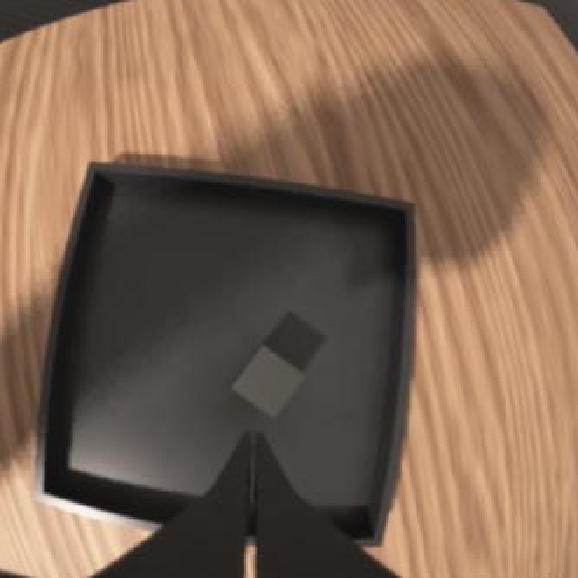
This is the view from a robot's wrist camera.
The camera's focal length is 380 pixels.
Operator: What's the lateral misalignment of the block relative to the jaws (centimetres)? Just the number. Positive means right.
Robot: 0.7
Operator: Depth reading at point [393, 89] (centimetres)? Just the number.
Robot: 29.5
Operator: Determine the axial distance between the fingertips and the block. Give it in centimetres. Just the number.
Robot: 7.5
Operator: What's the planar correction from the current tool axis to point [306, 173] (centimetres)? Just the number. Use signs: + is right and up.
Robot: 3.7, 11.9
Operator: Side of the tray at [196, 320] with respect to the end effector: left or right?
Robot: left
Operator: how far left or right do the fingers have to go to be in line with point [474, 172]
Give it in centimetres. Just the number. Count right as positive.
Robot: 19.0
